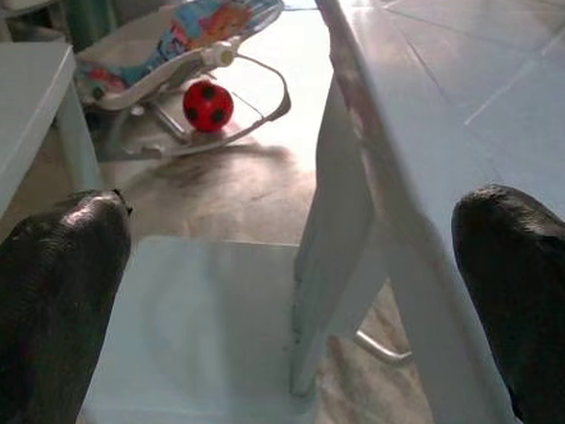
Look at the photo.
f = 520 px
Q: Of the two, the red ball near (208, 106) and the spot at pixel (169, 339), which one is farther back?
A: the red ball near (208, 106)
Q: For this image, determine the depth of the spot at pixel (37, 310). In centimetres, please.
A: roughly 6.5 cm
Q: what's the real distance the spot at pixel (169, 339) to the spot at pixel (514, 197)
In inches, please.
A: roughly 24.7 in
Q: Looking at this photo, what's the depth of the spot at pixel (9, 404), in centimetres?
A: roughly 5.9 cm
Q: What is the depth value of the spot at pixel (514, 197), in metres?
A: roughly 0.091 m
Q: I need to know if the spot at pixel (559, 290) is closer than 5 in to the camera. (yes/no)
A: yes
